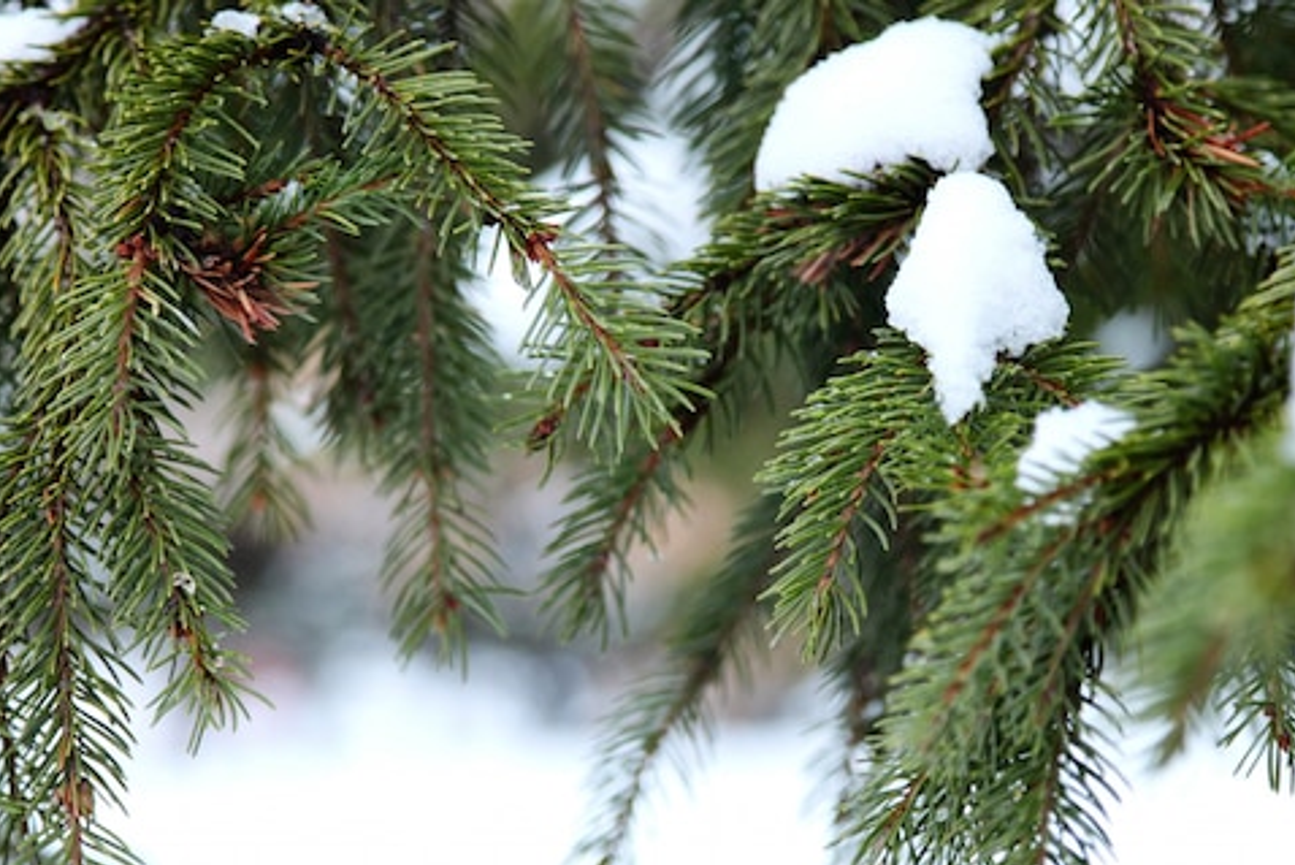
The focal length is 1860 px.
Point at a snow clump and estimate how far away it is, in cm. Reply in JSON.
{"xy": [973, 288], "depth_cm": 42.9}
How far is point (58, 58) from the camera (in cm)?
49.7
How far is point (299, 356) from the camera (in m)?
0.65
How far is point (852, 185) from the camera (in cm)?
46.7
